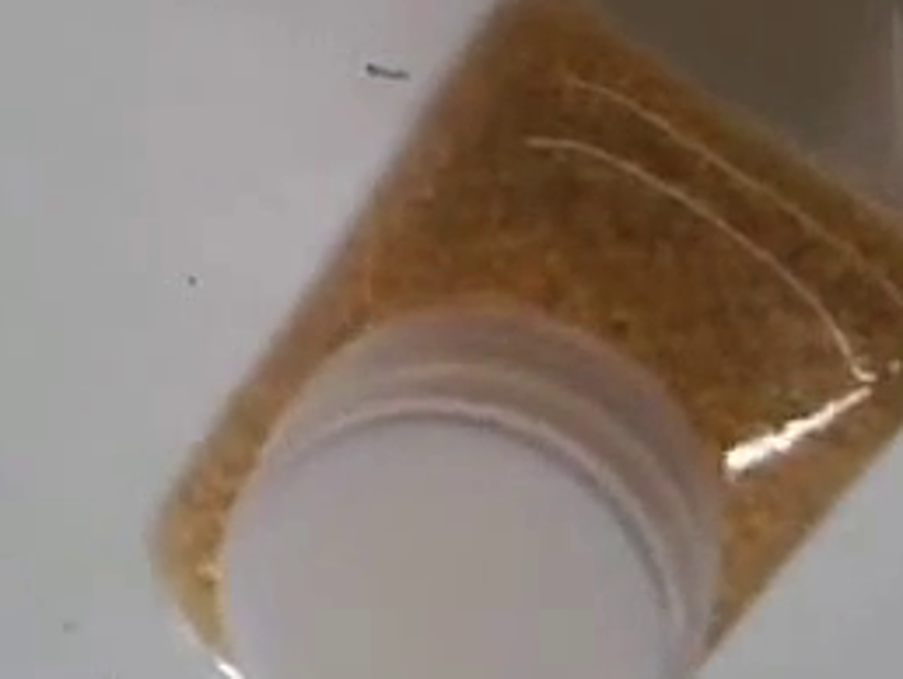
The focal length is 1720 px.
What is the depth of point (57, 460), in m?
0.338
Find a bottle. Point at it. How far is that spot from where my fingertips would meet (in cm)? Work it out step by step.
Where the fingertips would meet: at (502, 598), depth ≈ 12.0 cm
Bottle: at (642, 295), depth ≈ 15.4 cm
Ahead = object depth − fingertip depth = 15.4 − 12.0 = 3.4 cm
Right of the fingertips ≈ 1.3 cm
Down from the fingertips ≈ -1.8 cm
Total distance = √(ahead² + right² + down²) = √(3.4² + 1.3² + (-1.8)²) = 4.1 cm
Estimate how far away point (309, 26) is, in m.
0.302
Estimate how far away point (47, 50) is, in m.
0.315
